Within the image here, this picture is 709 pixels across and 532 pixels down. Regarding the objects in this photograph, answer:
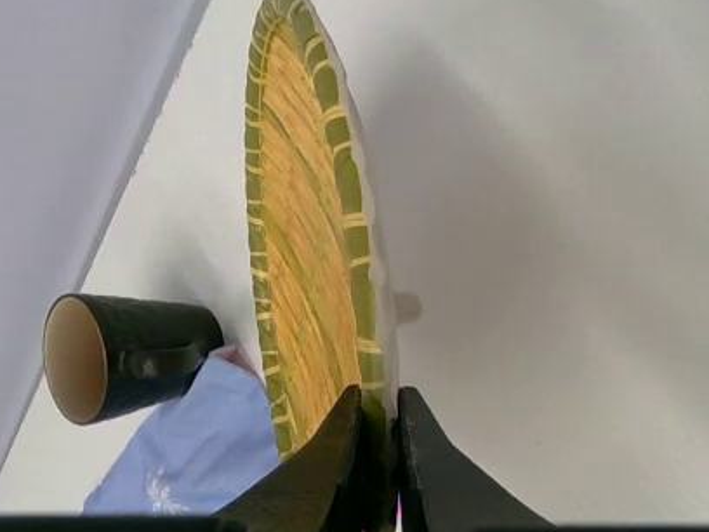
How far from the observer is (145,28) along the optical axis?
0.428 meters

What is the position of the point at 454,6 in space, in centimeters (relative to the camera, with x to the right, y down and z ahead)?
(4.2, -10.9, 29.4)

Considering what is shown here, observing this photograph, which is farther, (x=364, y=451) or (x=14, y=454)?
(x=14, y=454)

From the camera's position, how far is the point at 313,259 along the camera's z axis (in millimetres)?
177

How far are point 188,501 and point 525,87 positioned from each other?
0.316m

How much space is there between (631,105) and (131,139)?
34.2 cm

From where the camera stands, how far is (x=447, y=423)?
0.292 meters

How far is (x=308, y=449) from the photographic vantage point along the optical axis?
106 millimetres

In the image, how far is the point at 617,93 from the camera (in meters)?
0.244

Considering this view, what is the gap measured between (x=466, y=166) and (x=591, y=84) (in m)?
0.060

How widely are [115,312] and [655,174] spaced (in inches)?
10.22

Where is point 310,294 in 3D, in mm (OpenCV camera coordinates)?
(-12, 8, 184)

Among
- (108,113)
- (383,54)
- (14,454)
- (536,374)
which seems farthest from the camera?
(14,454)

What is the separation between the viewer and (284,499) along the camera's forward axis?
0.085 meters

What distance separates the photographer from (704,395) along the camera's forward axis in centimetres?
22.0

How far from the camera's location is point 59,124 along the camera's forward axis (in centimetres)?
44.5

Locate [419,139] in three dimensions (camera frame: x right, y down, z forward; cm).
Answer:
(2.9, -5.5, 30.5)

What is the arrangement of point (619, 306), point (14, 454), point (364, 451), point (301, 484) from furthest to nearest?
point (14, 454)
point (619, 306)
point (364, 451)
point (301, 484)

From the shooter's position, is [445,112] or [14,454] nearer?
[445,112]

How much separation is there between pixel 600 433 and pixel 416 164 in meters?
0.139

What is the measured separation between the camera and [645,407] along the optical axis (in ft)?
0.766

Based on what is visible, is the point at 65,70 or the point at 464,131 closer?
the point at 464,131

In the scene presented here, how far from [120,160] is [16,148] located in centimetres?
6.5
